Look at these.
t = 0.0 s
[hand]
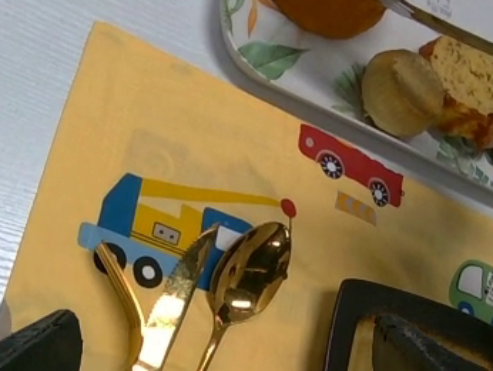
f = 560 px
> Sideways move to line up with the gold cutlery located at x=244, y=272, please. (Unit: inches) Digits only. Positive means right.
0.2
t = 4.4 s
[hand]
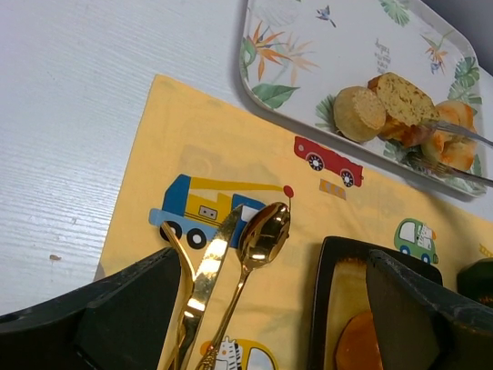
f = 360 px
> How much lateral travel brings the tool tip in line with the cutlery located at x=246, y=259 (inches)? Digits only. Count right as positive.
-1.2
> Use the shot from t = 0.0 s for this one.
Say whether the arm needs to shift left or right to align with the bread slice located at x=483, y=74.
right
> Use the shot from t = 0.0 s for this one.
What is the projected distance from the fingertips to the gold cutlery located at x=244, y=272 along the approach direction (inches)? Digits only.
4.8
